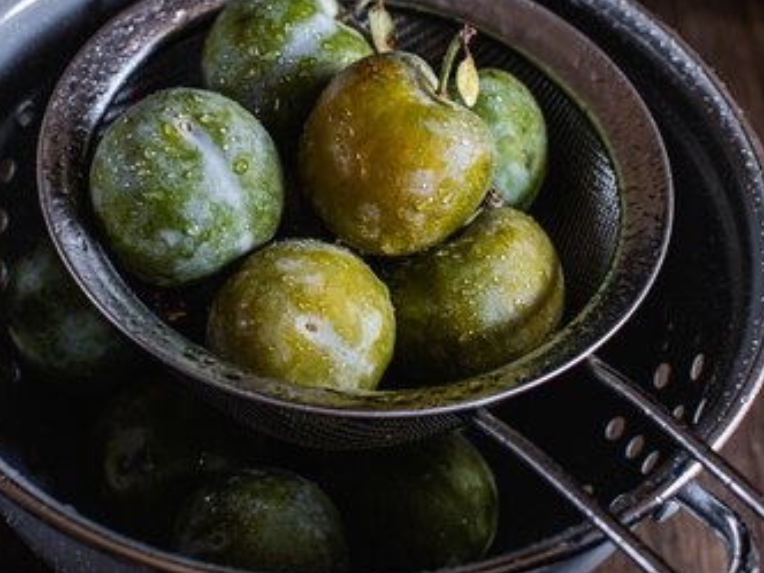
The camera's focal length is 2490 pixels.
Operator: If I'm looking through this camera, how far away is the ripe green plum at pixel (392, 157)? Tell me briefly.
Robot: Looks like 537 millimeters.
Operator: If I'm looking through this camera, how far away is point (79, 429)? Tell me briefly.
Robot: Looks like 614 millimeters.
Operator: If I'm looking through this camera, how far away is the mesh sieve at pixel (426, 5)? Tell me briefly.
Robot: Looks like 612 millimeters.
